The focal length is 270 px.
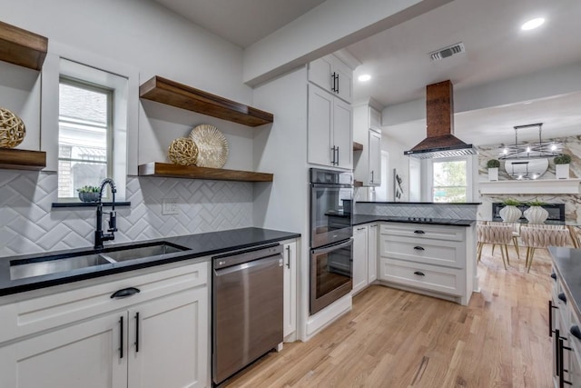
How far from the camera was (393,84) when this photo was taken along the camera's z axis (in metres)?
3.68

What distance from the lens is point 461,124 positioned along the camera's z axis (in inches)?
203

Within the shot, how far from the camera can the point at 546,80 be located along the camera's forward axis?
3252 mm

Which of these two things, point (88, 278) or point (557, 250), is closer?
point (88, 278)

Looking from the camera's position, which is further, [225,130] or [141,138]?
[225,130]

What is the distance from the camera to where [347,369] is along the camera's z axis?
193 centimetres

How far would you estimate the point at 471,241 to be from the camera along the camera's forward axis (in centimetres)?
329

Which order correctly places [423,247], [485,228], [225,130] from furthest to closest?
1. [485,228]
2. [423,247]
3. [225,130]

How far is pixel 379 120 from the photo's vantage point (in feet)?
15.0

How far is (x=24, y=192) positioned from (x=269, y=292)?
161cm

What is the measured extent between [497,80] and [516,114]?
1505mm

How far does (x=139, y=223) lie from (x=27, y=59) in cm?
112

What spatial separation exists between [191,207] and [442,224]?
274cm

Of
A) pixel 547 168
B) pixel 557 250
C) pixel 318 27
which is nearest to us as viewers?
pixel 557 250

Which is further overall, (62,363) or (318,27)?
(318,27)

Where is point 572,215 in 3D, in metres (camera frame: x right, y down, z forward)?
(6.44, 0.50, 6.12)

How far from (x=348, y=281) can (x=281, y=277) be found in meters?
0.98

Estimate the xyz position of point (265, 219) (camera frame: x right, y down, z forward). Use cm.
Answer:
(-25, 25, 264)

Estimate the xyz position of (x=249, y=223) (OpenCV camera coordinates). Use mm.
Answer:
(-420, 295, 2727)

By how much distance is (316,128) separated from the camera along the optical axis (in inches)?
95.0

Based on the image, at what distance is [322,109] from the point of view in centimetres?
250

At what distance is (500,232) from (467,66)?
2741 millimetres

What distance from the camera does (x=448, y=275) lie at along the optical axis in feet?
10.1
